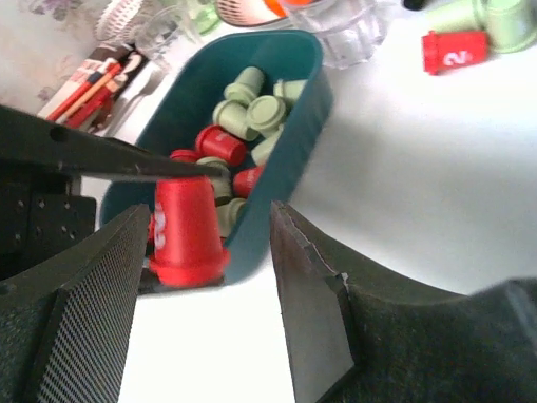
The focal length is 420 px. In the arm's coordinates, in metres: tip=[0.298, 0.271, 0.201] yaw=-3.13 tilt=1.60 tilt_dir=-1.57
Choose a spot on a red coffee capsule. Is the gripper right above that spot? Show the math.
Red coffee capsule: pixel (190, 257)
Where the gripper would land: (354, 354)
Gap right in the image ≈ -0.020 m
Gap up in the image ≈ 0.001 m
Image right, in the arm's axes = (cos(yaw), sin(yaw)) = (cos(-3.13), sin(-3.13)) = (-1.000, -0.012)
Image up, in the arm's axes = (-sin(yaw), cos(yaw)) = (0.012, -1.000)
Move = gap right · image right + gap up · image up = -0.020 · (-1.000, -0.012) + 0.001 · (0.012, -1.000) = (0.020, -0.001) m
Goal = tip + move = (0.298, 0.271) + (0.020, -0.001) = (0.318, 0.270) m
Length of the move = √(0.020² + (-0.001)²) = 0.02002 m
Lined up (within 0.02 m)? 0.02002 ≥ 0.02, so no
